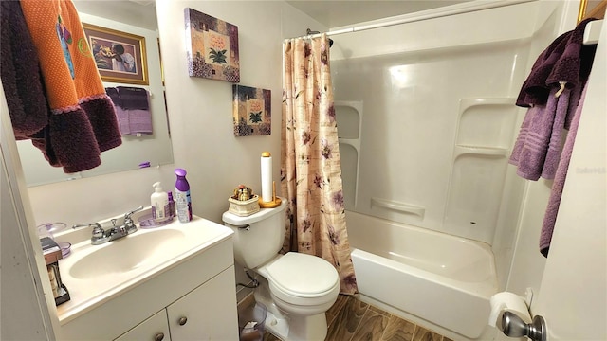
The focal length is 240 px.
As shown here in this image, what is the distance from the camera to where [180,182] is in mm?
1141

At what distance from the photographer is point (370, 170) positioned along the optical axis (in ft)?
7.85

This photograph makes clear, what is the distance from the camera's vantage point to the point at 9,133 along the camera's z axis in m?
0.31

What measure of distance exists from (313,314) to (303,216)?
0.65 m

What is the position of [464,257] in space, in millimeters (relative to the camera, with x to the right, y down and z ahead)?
(1326, 716, 1999)

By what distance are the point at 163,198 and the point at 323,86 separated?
3.80 ft

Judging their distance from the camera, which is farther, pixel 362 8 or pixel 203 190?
pixel 362 8

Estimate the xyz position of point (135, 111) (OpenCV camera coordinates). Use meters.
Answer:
(-0.73, -0.26, 1.06)

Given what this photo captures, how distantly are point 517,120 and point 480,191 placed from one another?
0.58 m

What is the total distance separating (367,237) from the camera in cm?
241

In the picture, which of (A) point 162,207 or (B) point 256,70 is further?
(B) point 256,70

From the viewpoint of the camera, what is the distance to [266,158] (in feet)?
4.72

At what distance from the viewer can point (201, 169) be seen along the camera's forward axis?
136cm

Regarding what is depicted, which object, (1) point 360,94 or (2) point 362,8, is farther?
(1) point 360,94

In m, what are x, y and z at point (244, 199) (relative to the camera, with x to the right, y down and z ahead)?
(-0.33, 0.16, 1.36)

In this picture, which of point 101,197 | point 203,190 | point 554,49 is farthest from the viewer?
point 203,190

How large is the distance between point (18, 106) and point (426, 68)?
7.52 feet

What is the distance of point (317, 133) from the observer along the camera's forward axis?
5.66ft

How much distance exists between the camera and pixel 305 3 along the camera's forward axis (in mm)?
1798

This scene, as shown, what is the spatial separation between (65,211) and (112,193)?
0.51 ft

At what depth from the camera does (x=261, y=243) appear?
1.42 m

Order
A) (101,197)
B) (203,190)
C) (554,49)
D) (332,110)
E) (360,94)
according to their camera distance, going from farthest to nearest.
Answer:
(360,94) → (332,110) → (203,190) → (101,197) → (554,49)

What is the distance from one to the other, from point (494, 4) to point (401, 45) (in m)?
0.86
